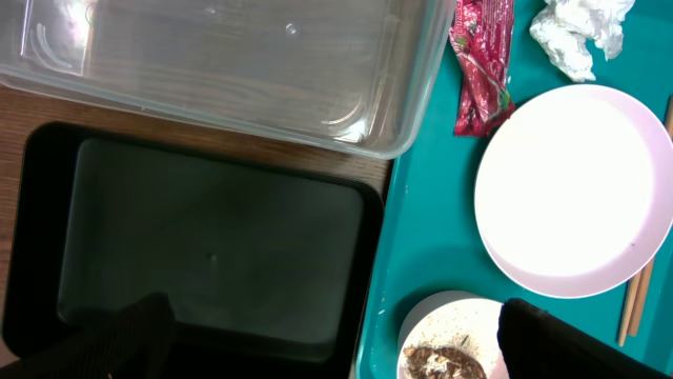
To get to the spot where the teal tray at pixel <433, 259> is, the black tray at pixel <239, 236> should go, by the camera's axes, 17.6 centimeters to the right, 2.3 centimeters down and 0.9 centimeters forward.
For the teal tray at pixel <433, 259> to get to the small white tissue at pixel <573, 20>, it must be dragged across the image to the right.
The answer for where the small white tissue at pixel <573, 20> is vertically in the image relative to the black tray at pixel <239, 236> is up.
